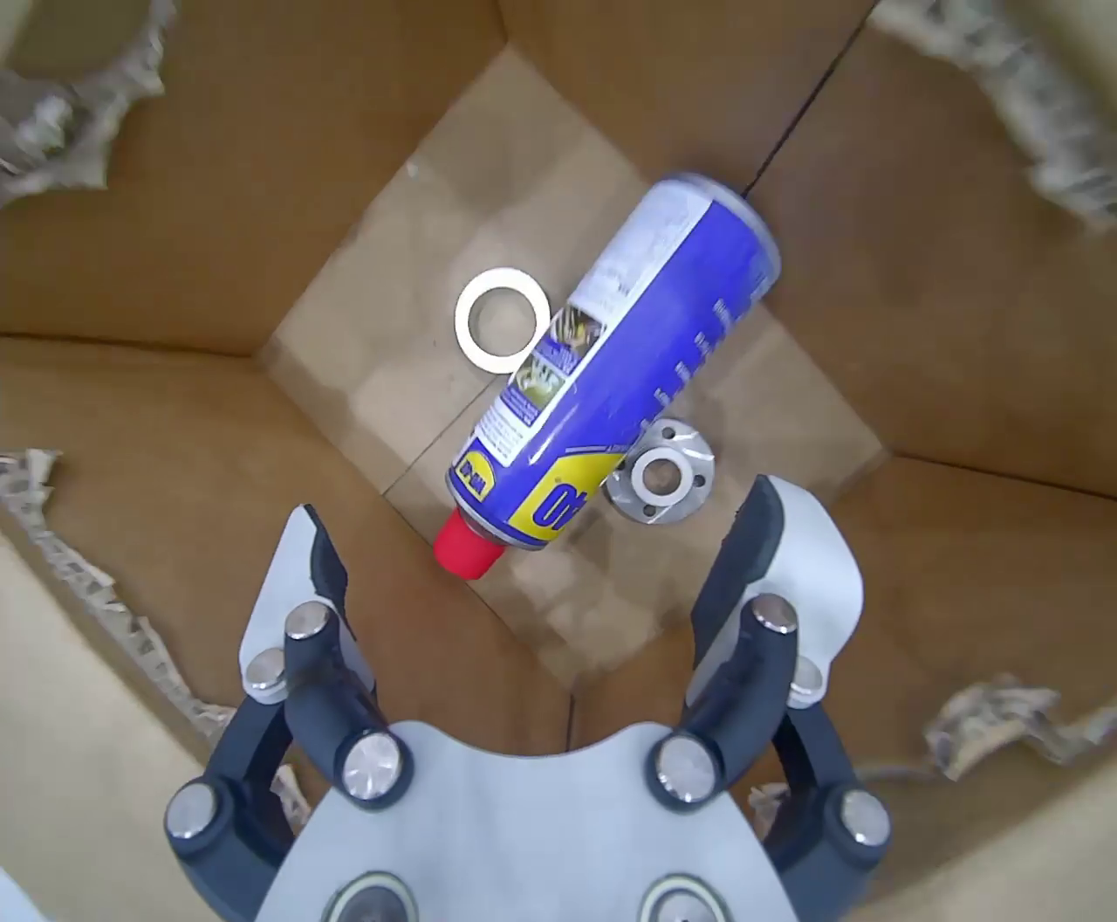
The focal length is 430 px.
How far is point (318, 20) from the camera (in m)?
0.13
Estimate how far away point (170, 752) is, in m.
0.11
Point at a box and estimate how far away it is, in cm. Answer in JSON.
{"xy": [216, 175], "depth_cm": 15.1}
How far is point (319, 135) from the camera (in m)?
0.17
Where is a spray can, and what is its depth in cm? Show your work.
Pixel: (610, 374)
Endpoints: (486, 526), (740, 199)
Apparent size = sqrt((740 - 486)**2 + (526 - 199)**2) = 414 px
Physical size ~ 15.4 cm
Distance from the camera = focal length * physical size / apparent size = 430 * 15.4 / 414 = 16.0 cm
